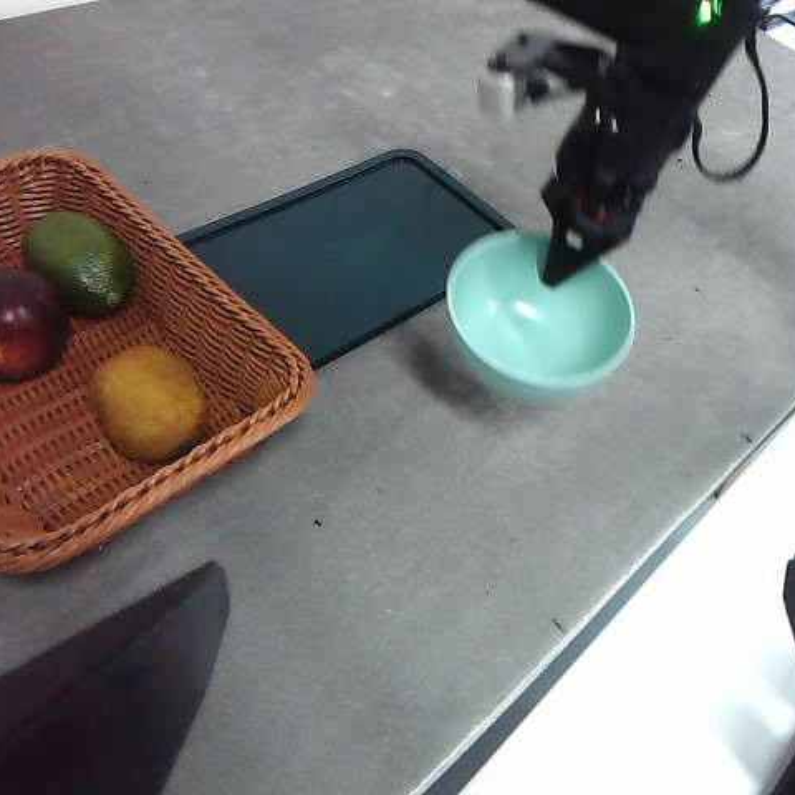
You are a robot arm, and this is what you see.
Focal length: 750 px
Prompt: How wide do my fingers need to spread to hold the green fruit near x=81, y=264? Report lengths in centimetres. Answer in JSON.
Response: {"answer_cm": 4.9}

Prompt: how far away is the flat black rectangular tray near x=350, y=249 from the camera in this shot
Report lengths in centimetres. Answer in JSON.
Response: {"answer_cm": 61.2}

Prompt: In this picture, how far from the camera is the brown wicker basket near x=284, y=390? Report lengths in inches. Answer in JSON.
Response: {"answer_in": 17.6}

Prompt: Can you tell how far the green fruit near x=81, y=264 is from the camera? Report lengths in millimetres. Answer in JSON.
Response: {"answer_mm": 477}

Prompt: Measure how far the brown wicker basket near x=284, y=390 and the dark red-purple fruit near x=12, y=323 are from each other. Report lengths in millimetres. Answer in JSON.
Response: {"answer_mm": 159}

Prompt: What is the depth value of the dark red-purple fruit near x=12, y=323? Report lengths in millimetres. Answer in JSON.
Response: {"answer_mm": 438}

